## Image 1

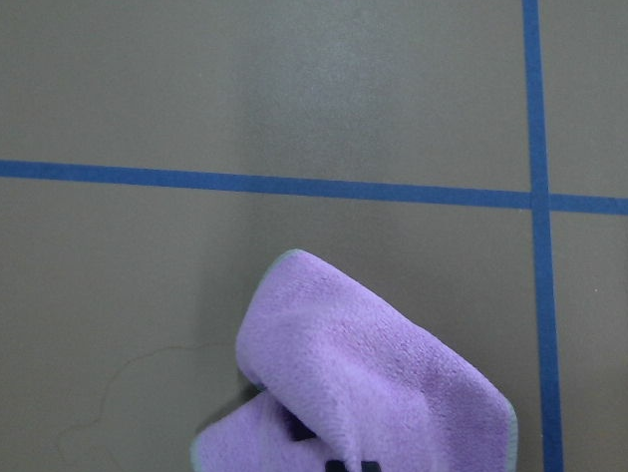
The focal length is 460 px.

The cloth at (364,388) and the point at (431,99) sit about 0.171 metres from each other.
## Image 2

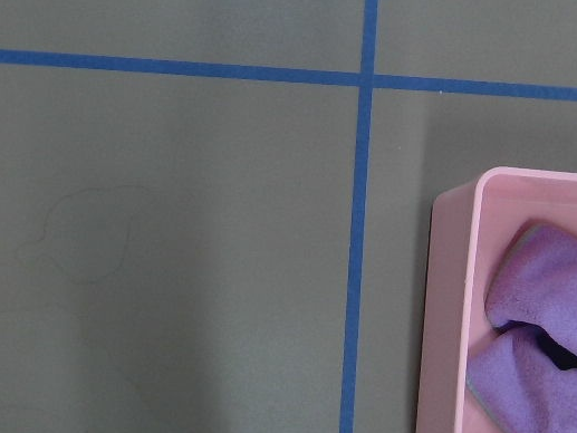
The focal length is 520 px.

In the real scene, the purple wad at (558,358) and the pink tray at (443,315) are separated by 0.090 metres, point to point.
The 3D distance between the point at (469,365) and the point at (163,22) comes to 0.335 metres.
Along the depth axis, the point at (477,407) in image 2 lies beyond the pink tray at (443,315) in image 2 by 0.054 metres.
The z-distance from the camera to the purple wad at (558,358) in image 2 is 0.350 metres.
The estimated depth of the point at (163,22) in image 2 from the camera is 0.378 metres.
